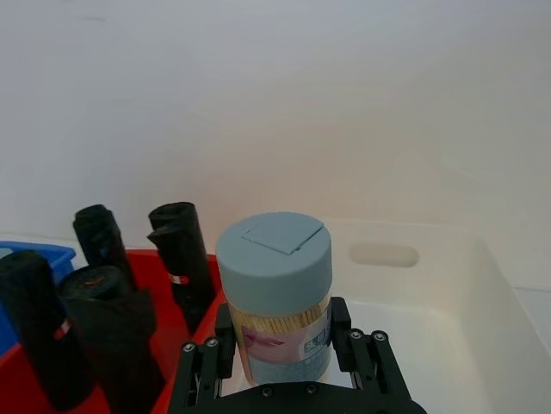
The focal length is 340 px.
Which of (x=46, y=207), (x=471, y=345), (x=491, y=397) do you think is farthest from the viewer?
(x=46, y=207)

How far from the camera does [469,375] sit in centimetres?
32.6

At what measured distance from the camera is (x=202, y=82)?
1.386 ft

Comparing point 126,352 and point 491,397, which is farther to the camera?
point 491,397

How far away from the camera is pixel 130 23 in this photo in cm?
41.1

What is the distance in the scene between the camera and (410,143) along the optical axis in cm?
39.1

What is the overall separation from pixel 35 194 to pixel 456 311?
685 mm

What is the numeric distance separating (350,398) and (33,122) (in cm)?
60.7

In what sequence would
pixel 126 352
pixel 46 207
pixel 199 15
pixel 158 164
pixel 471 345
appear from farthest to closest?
1. pixel 46 207
2. pixel 158 164
3. pixel 199 15
4. pixel 471 345
5. pixel 126 352

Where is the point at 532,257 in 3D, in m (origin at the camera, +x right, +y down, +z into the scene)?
(0.322, 0.062, 0.418)

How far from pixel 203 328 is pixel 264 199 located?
0.209m

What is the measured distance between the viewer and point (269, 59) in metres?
0.388

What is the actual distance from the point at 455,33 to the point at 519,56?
64 mm

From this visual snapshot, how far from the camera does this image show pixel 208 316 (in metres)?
0.341

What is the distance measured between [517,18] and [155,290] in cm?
51.0

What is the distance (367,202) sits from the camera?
0.442 meters

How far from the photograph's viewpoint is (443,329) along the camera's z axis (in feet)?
1.235

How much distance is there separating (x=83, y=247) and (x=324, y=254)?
0.326 m

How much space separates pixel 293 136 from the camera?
0.425 metres

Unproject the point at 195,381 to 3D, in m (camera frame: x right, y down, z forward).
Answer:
(-0.031, 0.069, 0.133)

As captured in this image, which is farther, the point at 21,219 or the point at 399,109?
the point at 21,219

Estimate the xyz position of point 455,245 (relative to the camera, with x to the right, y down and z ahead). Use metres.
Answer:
(0.195, 0.041, 0.364)

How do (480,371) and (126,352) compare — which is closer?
(126,352)
